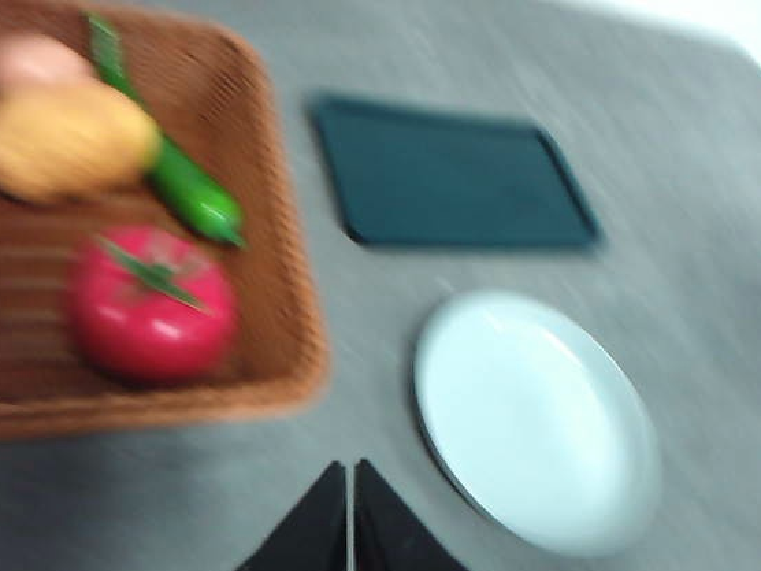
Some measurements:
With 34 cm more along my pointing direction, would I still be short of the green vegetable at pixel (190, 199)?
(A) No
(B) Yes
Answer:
A
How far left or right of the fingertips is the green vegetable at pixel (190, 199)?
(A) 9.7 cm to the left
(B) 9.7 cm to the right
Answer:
A
